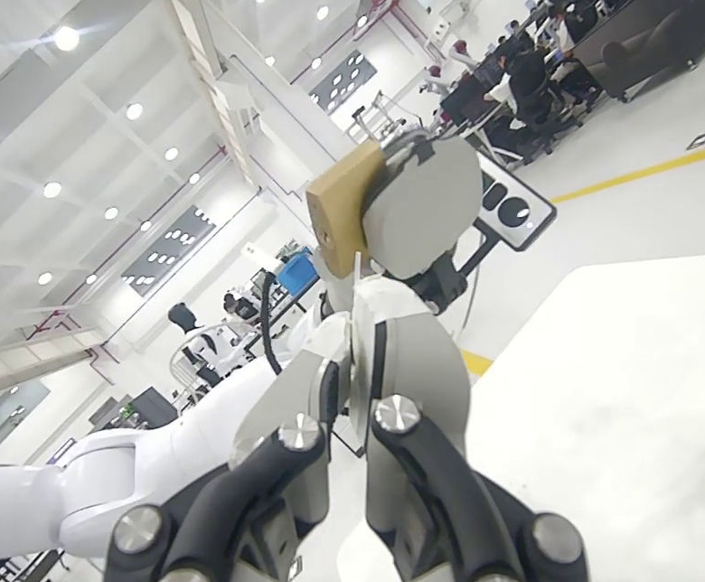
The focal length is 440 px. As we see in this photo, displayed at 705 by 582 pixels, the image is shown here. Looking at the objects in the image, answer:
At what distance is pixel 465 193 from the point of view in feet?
0.593

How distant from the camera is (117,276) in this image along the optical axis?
6231 millimetres

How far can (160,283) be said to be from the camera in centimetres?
619.2

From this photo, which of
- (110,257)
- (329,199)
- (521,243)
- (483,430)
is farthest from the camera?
(110,257)

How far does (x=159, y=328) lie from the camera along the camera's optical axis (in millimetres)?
6148

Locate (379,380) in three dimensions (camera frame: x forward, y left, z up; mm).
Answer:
(104, -7, -21)

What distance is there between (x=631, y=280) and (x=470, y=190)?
0.522 m

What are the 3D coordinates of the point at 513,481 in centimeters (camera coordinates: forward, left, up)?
(47.7, -18.1, -20.8)

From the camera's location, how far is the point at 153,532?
6.7 cm

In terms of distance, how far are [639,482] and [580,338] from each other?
241 mm

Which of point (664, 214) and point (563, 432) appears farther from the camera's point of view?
point (664, 214)

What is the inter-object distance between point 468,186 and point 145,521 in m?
0.161

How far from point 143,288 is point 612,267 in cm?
660.3

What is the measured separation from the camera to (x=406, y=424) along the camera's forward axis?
0.291 feet

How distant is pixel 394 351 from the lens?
10.4 centimetres

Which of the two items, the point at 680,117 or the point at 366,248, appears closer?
the point at 366,248

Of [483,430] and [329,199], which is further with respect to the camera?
[483,430]

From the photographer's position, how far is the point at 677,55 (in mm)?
3212

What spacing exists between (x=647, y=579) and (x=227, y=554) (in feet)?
1.219

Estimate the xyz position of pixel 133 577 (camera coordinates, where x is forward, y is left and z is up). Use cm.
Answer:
(6.2, 3.4, -4.5)

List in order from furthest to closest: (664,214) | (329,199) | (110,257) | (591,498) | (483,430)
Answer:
(110,257)
(664,214)
(483,430)
(591,498)
(329,199)

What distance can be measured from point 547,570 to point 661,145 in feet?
10.501

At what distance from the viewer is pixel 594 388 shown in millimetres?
493
